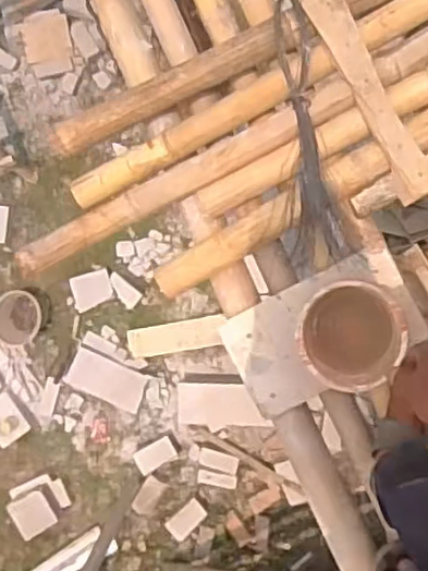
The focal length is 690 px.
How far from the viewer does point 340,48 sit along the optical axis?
103.9 cm

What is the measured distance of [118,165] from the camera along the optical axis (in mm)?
1121

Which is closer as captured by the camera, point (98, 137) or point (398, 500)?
point (398, 500)

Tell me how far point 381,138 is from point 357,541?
0.653 metres

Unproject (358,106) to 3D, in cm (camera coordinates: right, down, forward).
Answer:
(22.8, -28.1, 105.2)

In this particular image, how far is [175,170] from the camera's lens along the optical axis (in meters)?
1.108

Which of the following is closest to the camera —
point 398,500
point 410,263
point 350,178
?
point 398,500

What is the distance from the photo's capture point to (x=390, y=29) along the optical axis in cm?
103.5

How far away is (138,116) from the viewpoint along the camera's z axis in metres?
1.104

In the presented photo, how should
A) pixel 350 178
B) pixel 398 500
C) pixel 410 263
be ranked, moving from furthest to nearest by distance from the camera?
pixel 410 263 → pixel 350 178 → pixel 398 500

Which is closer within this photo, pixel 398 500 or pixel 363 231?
pixel 398 500

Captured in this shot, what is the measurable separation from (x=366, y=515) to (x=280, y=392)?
0.242 meters

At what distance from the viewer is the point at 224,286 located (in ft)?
3.841

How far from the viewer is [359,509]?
3.833 ft

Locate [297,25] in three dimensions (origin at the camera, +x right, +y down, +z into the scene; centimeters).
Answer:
(13.3, -41.3, 105.7)

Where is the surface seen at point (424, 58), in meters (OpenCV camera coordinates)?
(0.333, -0.359, 1.046)

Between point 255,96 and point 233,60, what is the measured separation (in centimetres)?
6.7

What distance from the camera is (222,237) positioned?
1108mm

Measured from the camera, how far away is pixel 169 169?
112.7 cm

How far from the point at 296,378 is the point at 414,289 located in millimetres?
999

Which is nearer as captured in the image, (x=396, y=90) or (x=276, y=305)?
(x=396, y=90)

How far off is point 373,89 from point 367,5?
135mm

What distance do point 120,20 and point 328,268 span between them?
0.563 metres
